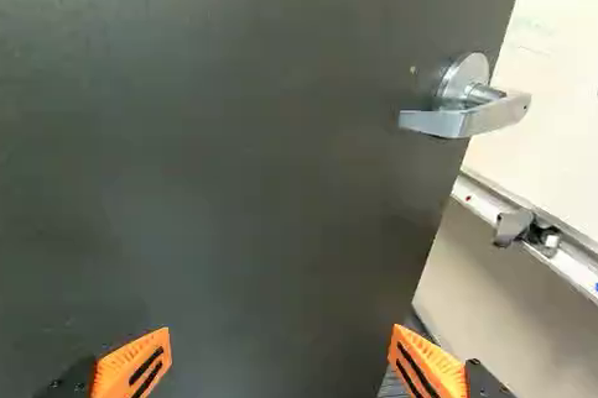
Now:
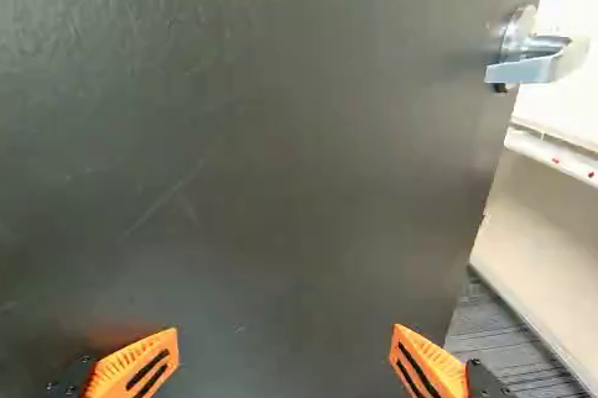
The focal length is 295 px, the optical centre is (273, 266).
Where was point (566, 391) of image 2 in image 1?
hidden
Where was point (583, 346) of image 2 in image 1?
[467, 347]
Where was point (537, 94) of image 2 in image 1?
hidden
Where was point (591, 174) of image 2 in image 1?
[468, 198]
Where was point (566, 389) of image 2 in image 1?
hidden
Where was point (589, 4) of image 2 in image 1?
hidden
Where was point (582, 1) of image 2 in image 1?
hidden
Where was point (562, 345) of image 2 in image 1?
[453, 345]
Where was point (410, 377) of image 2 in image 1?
on the gripper
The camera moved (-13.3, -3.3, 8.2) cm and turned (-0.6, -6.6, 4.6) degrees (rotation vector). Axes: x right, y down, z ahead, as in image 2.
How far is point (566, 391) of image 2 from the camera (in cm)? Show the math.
Match in image 1: hidden, so can't triangulate
Depth ≈ 94.0 cm
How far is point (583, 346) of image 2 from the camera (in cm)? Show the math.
Match in image 1: (467, 347)
Lens distortion: too large to triangulate
Depth ≈ 92.7 cm
